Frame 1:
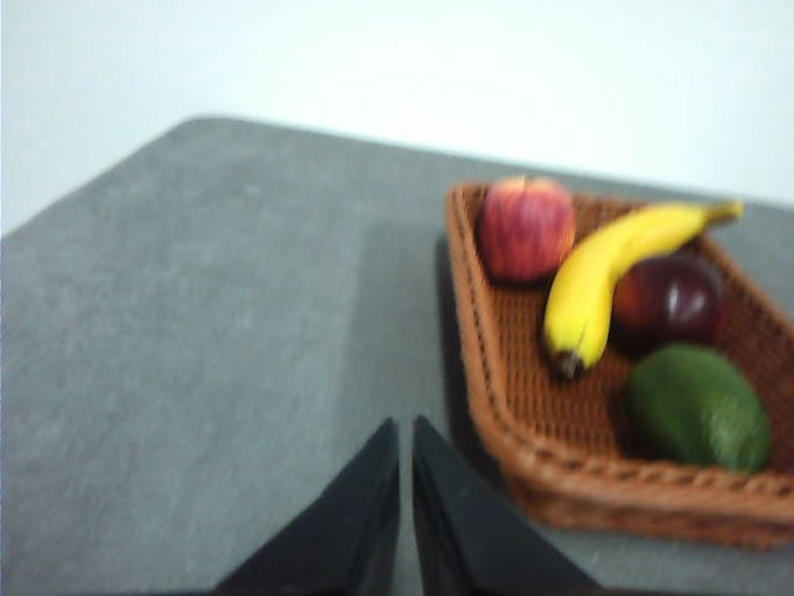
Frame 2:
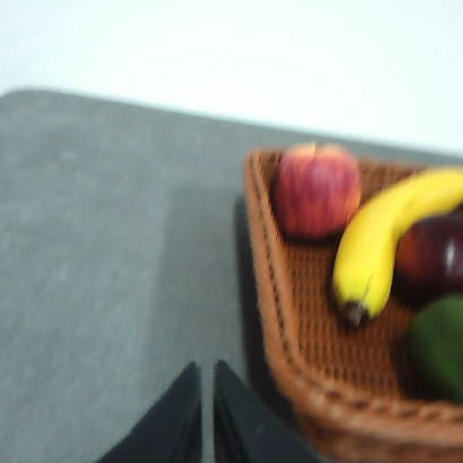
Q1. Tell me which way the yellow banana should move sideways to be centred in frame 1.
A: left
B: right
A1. A

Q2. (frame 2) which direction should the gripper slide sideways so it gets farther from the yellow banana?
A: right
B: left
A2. B

